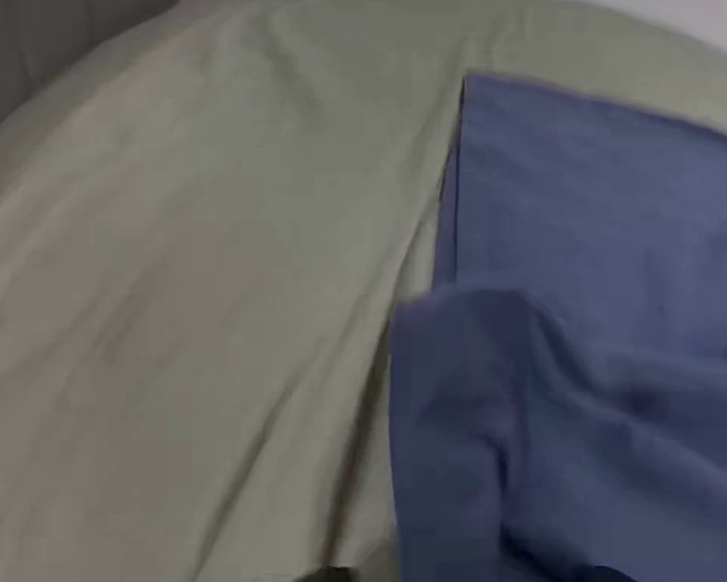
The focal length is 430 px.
Input: Can you tell how far point column 307, row 112 is from the camera, in inches?
Output: I'd estimate 10.8 inches.
Input: Identify the one closer to the camera: point column 621, row 120 or point column 157, row 273.
Output: Point column 157, row 273 is closer.
Input: What distance separates point column 527, row 67 from the camera, in inches?
Output: About 13.6 inches.
Input: Depth of point column 361, row 161 from the viewer, in inches?
Output: Around 9.1 inches.
Input: Depth to point column 149, row 179, please. Use inches.
Output: Around 9.4 inches.
